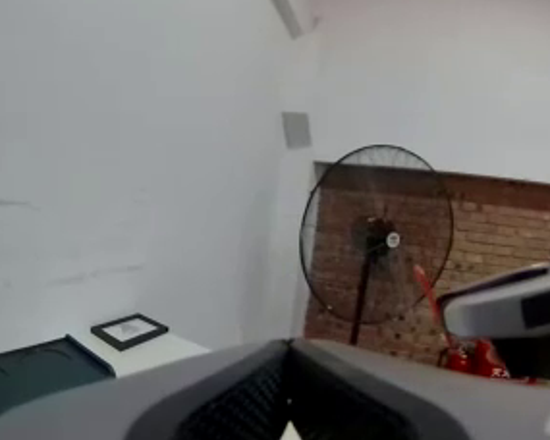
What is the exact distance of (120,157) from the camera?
624 mm

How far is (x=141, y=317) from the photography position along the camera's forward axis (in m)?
0.712

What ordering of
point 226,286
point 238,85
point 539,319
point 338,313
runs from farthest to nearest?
point 338,313 → point 226,286 → point 238,85 → point 539,319

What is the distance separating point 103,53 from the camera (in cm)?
51.9

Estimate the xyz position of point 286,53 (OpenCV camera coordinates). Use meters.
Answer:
(0.065, -0.949, 1.504)

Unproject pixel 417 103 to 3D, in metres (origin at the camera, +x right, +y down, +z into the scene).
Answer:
(0.794, -0.643, 1.444)

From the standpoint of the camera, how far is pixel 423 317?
5.314 ft

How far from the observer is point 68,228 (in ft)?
1.709

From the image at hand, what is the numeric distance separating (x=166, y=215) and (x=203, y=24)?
0.624 meters

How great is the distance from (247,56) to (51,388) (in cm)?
123.1

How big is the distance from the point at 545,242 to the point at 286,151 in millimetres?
1668

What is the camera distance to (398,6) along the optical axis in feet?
4.924

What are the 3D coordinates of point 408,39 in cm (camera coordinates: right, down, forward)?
(80.2, -107.8, 147.3)

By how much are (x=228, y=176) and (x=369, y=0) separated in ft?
5.117

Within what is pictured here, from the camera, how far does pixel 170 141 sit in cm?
77.5

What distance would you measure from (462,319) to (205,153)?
2.966 feet

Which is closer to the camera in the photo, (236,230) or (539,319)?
(539,319)

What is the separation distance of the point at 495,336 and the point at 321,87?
1.715m

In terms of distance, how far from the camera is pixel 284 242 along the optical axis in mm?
1635

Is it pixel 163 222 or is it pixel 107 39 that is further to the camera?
pixel 163 222

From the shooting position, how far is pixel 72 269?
0.537m

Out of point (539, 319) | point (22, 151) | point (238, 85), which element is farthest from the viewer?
point (238, 85)

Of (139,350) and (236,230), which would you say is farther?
(236,230)
